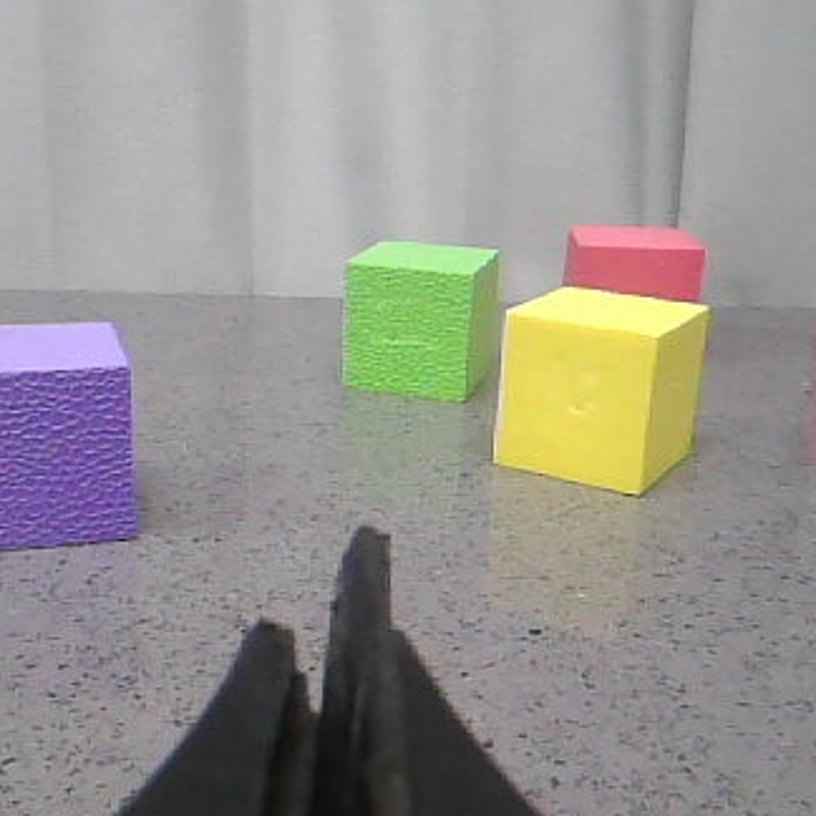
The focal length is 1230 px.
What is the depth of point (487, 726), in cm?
31.0
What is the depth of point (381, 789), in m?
0.083
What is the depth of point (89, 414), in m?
0.393
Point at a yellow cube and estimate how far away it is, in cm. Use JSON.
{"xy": [603, 386], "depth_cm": 45.4}
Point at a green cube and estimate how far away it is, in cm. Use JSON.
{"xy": [421, 323], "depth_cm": 56.1}
